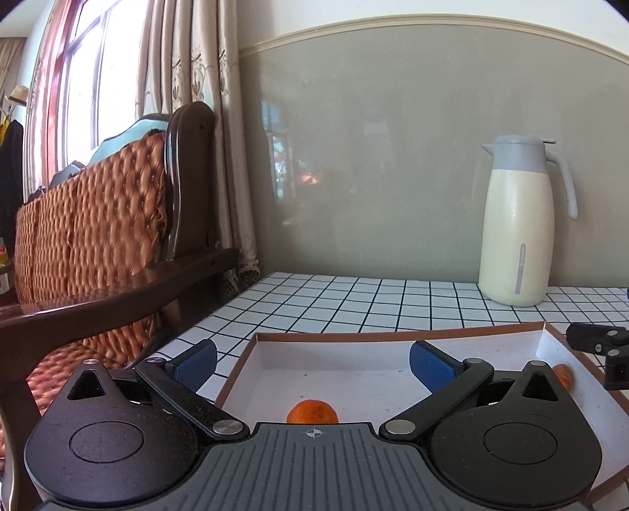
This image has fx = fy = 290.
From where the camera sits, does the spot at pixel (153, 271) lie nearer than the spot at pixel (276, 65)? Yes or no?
yes

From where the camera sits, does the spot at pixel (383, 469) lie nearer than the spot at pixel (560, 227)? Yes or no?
yes

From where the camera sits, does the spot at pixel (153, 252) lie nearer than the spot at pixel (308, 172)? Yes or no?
yes

